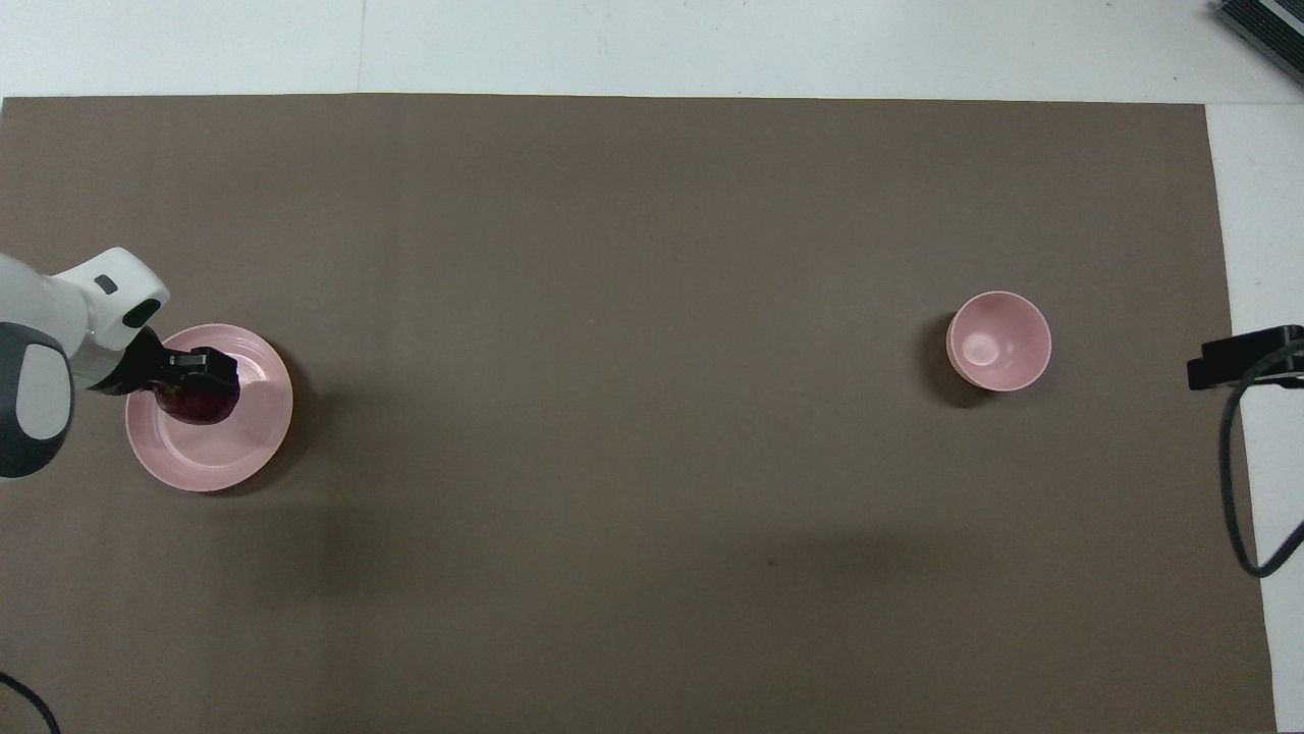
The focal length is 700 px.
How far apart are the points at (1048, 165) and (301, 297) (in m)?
0.988
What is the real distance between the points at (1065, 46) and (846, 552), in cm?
74.7
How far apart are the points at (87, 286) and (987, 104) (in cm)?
103.3
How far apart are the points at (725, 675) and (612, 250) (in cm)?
53.9
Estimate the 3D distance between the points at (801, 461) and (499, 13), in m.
0.721
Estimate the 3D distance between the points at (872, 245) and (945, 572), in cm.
41.8
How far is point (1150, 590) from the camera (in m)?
0.848
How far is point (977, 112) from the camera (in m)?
0.932
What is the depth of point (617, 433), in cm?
86.8
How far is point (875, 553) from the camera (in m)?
0.851
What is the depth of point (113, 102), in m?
0.934
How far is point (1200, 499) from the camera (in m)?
0.858
